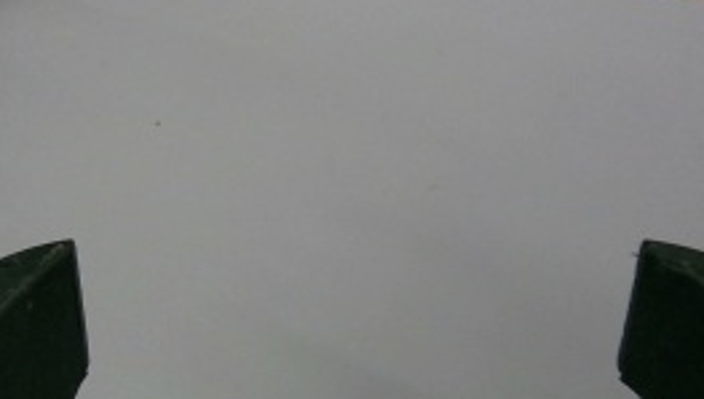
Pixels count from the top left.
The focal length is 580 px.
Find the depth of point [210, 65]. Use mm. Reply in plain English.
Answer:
It's 332mm away.
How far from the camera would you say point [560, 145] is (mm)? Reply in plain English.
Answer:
It's 281mm away.
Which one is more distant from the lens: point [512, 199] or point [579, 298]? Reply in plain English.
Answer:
Point [512, 199], it's more distant.
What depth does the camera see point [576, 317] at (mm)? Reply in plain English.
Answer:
Roughly 215mm.
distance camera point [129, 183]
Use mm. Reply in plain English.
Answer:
Its depth is about 265mm.
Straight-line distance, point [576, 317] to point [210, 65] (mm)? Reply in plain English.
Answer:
Approximately 233mm.
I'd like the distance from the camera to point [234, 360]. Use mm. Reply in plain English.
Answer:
Roughly 202mm.
